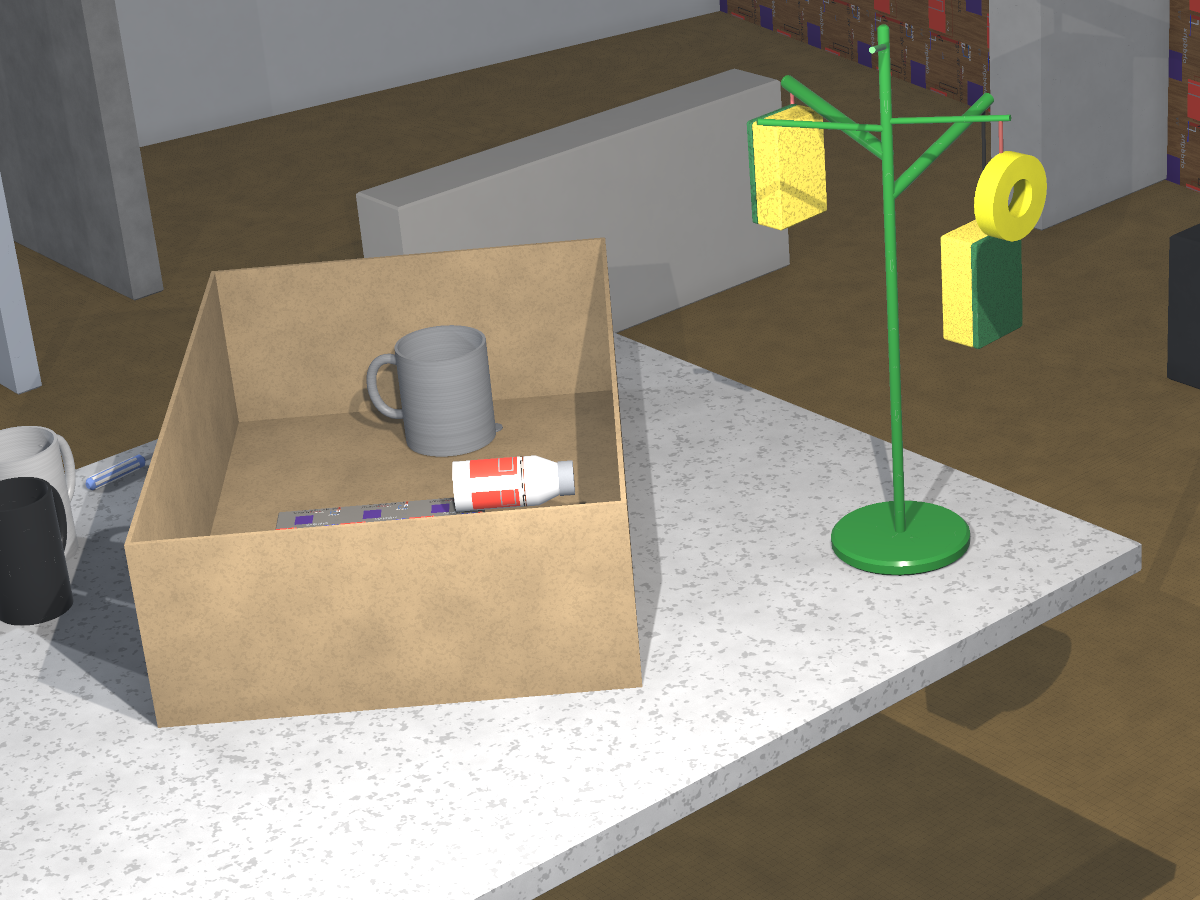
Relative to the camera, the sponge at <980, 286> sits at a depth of 2.14 m.
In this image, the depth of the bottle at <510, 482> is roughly 2.12 m.
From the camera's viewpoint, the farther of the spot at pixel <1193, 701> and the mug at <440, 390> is the spot at pixel <1193, 701>.
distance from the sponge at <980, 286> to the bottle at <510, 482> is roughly 0.44 m
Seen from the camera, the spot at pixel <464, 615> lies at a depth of 2.00 m.
